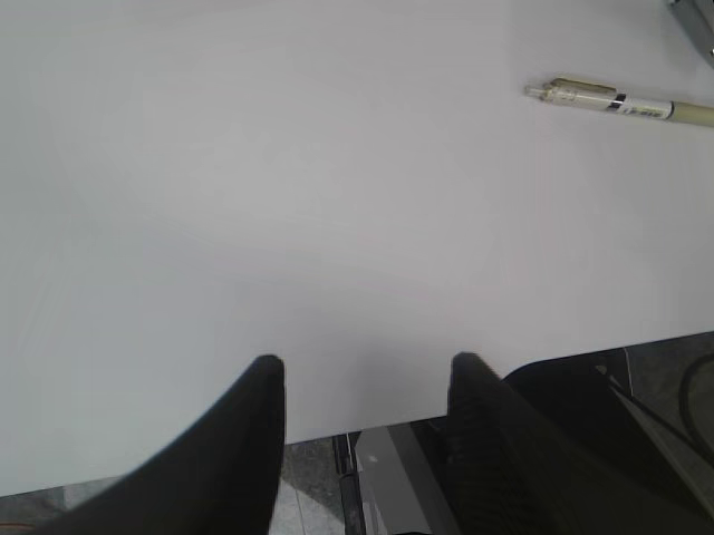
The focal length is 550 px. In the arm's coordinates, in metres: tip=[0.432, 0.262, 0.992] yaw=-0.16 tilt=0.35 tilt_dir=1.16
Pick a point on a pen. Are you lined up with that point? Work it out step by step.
Pen: pixel (563, 91)
Where the gripper would land: (330, 288)
Error right in the picture ≈ 0.145 m
Error up in the picture ≈ 0.125 m
Picture right, in the arm's axes = (cos(yaw), sin(yaw)) = (cos(-0.16), sin(-0.16)) = (0.987, -0.159)
Picture up, in the arm's axes = (-sin(yaw), cos(yaw)) = (0.159, 0.987)
Move = error right × picture right + error up × picture up = 0.145 × (0.987, -0.159) + 0.125 × (0.159, 0.987) = (0.163, 0.100) m
Goal = tip + move = (0.432, 0.262) + (0.163, 0.100) = (0.595, 0.362) m
Length of the move = √(0.163² + 0.100²) = 0.191 m
Lined up (within 0.02 m)? 0.191 ≥ 0.02, so no
